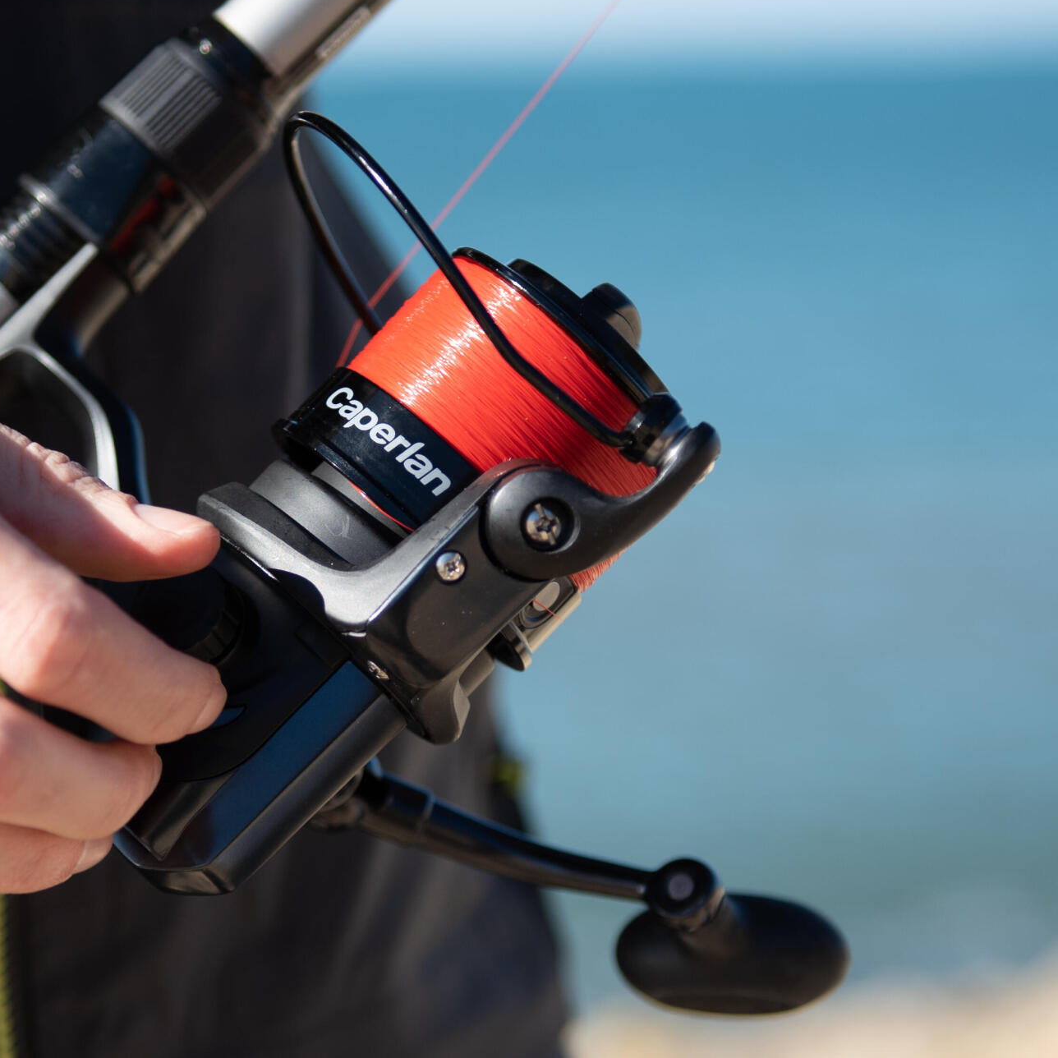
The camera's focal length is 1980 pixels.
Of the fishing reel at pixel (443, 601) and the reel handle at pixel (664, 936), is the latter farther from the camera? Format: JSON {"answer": true}
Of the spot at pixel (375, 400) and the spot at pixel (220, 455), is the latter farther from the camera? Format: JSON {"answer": true}
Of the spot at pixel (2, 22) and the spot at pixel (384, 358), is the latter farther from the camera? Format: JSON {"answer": false}
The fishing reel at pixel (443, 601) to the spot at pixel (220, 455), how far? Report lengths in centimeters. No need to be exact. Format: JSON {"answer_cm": 15}
